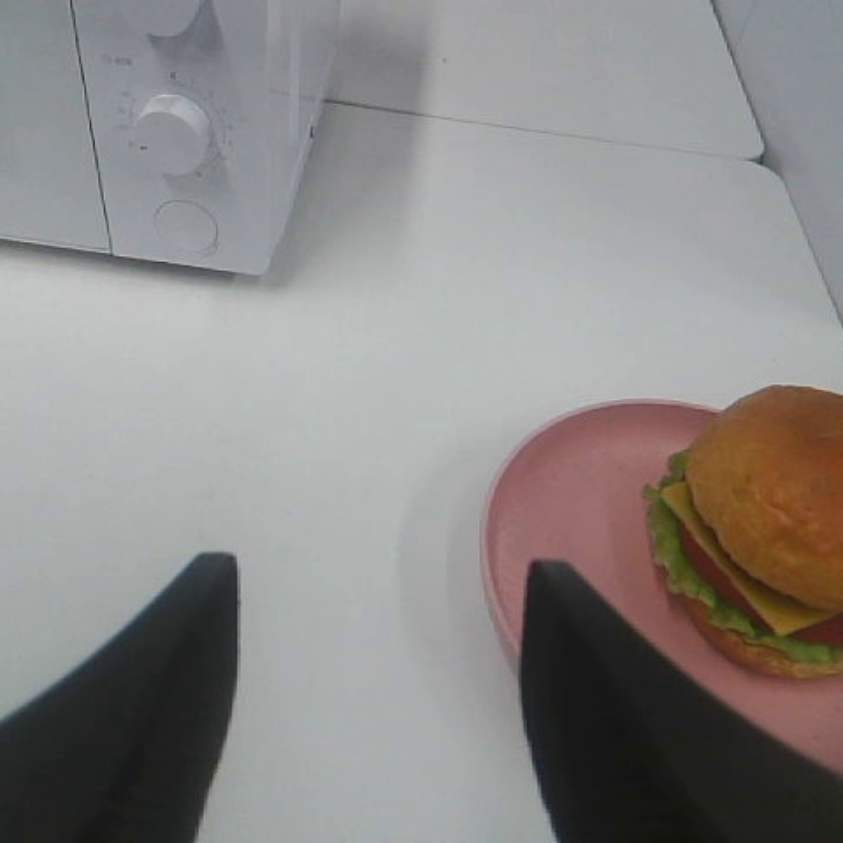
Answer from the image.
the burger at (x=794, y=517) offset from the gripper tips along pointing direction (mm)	192
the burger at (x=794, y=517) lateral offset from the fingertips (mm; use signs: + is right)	+157
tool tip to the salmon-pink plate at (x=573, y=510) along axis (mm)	267
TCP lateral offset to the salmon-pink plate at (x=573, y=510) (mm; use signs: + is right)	+92
